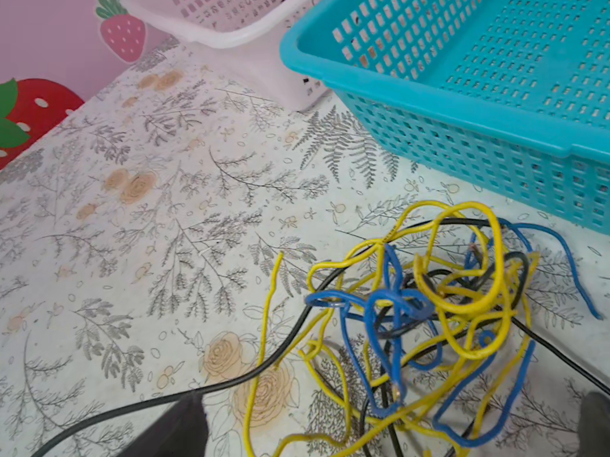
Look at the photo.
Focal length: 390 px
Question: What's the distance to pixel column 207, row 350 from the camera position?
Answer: Roughly 28.7 cm.

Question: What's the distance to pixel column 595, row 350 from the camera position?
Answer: Roughly 17.6 cm.

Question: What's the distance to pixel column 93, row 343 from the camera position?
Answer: Roughly 33.8 cm.

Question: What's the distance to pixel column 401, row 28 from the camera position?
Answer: Roughly 30.2 cm.

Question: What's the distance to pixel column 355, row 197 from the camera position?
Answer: Roughly 30.1 cm.

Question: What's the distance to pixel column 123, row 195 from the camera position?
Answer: Roughly 43.5 cm.

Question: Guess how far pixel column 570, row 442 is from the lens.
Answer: Roughly 16.5 cm.

